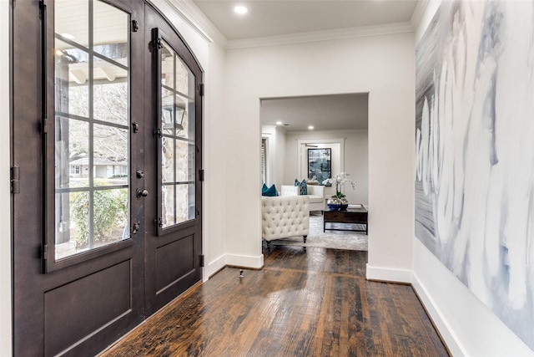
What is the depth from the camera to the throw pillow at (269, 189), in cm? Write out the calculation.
Edges: (261, 190), (277, 190)
Real size across the line of sight ≈ 25.7 cm
Size in pixels = 277 − 261 = 16 px
Focal length ≈ 290 px
Distance = focal length × real size ÷ size in pixels = 290 × 25.7 ÷ 16 = 465.8 cm
